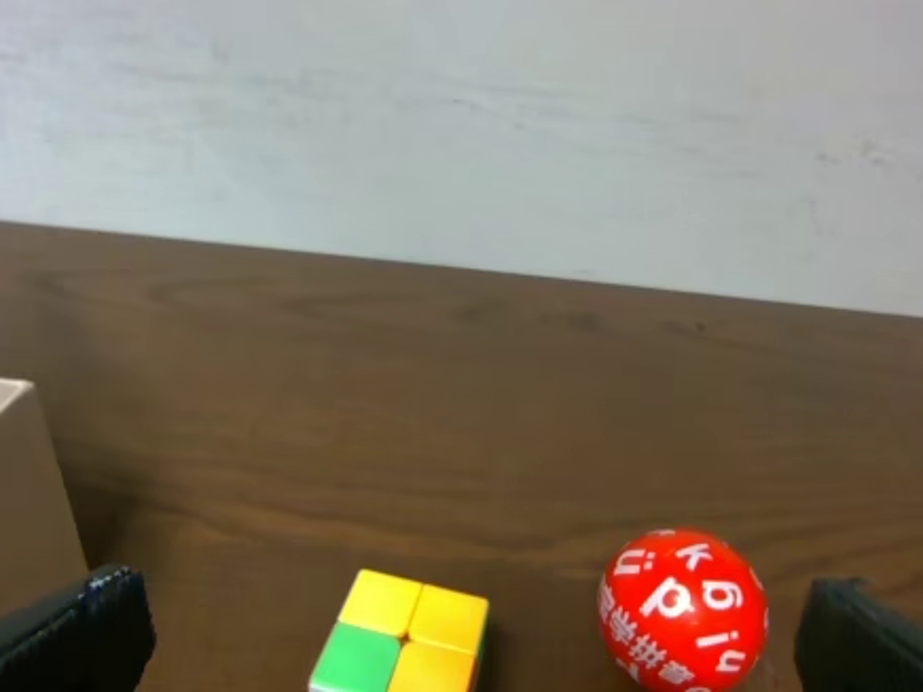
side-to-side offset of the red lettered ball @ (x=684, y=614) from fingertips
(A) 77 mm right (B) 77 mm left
A
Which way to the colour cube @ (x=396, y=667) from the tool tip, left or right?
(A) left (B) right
A
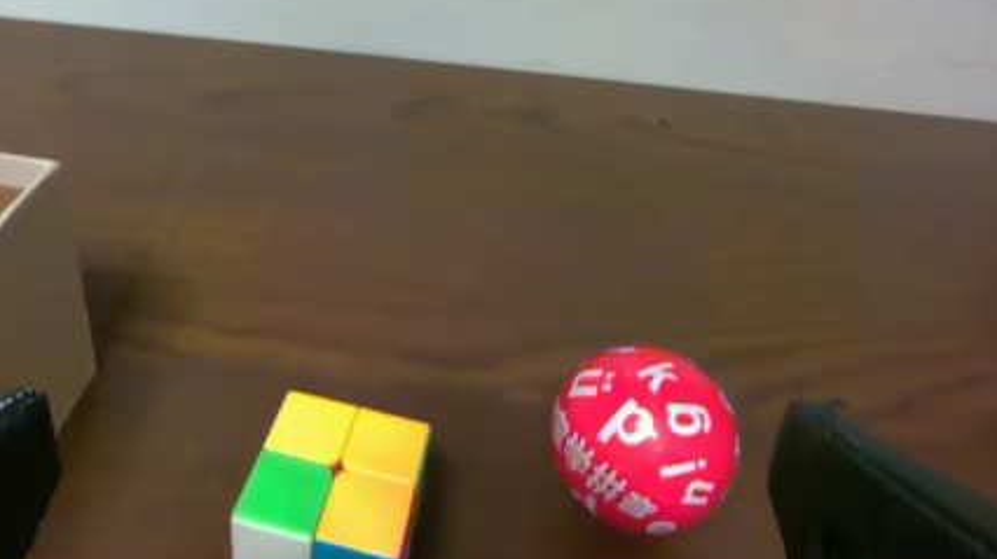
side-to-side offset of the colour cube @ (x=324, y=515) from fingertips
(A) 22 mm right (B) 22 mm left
B
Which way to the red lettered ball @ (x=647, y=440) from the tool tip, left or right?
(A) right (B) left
A
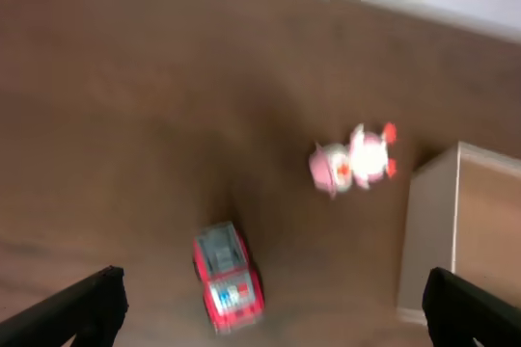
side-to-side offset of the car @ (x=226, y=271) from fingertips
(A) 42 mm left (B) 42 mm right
A
